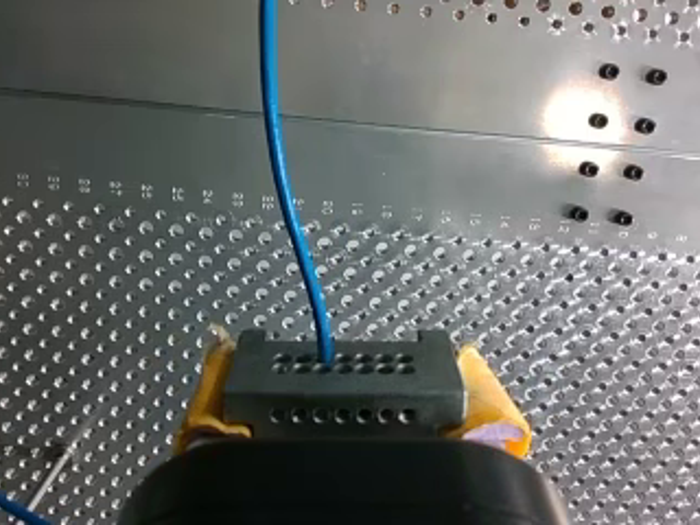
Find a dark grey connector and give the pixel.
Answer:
(348, 377)

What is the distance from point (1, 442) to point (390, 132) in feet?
1.189

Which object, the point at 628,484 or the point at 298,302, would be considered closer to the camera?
the point at 298,302

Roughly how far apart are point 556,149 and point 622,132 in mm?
42

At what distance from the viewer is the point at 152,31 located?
0.404 m

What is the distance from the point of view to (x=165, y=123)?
420 millimetres

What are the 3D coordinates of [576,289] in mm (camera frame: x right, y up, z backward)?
(157, -19, -462)

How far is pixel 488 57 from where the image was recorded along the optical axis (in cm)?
41.5

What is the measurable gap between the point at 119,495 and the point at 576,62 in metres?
0.445

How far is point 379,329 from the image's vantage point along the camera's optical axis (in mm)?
465

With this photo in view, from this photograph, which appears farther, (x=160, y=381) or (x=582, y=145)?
(x=160, y=381)

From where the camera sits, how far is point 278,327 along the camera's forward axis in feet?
1.519

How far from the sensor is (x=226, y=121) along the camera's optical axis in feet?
1.379

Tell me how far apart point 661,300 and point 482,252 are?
0.436 ft

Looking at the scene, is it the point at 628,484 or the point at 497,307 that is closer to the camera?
the point at 497,307

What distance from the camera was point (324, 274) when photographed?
17.81 inches

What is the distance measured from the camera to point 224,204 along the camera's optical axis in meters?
0.436

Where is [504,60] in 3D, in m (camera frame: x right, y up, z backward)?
(0.095, 0.125, -0.416)
